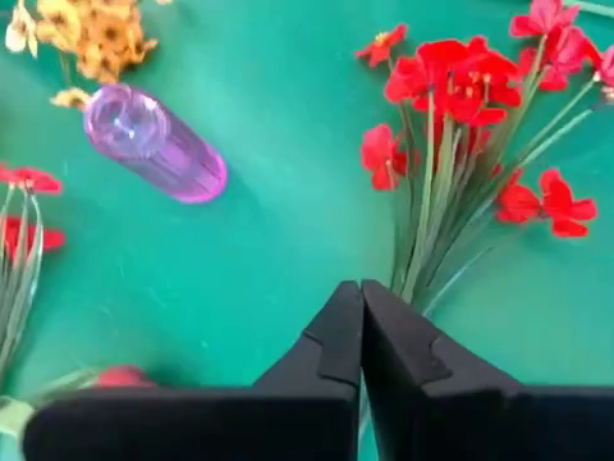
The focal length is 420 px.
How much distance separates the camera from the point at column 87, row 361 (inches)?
11.0 in
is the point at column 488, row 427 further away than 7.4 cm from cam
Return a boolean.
false
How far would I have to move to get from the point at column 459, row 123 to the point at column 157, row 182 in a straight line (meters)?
0.178 m
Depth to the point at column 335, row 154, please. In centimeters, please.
26.5 cm
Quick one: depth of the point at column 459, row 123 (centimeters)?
22.6 cm
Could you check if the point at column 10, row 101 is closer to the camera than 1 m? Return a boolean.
true
